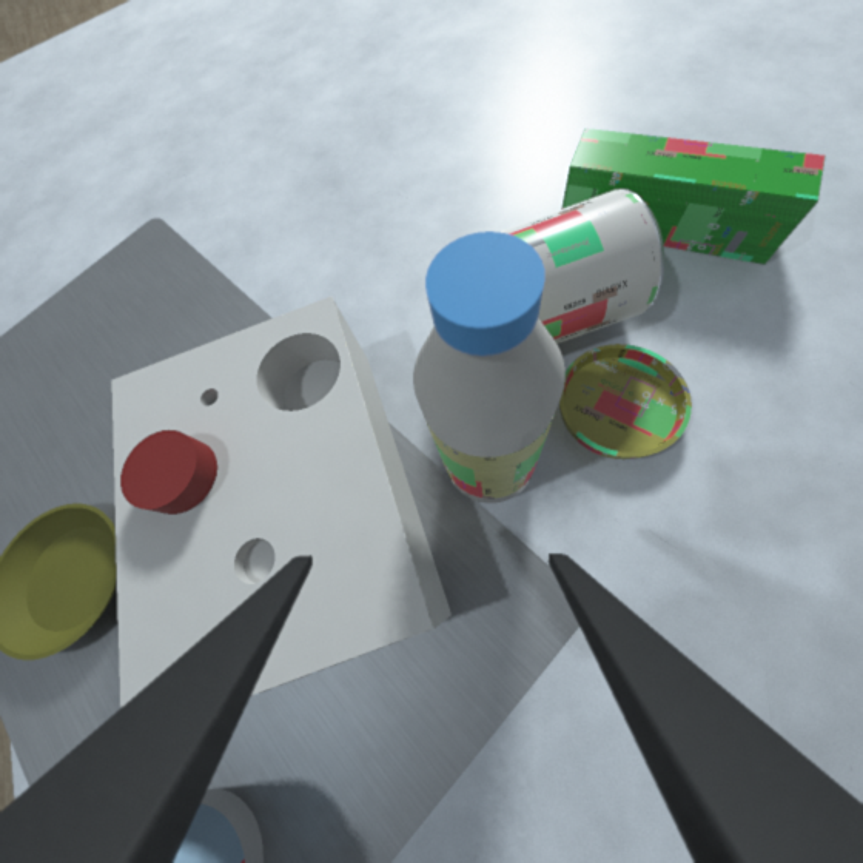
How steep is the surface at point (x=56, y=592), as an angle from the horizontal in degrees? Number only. 0
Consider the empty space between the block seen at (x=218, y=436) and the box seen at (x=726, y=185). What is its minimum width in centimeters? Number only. 17.8
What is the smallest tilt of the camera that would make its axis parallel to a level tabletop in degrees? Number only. 68
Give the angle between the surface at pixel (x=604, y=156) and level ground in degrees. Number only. 0
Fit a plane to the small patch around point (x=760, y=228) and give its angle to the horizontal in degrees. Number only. 90
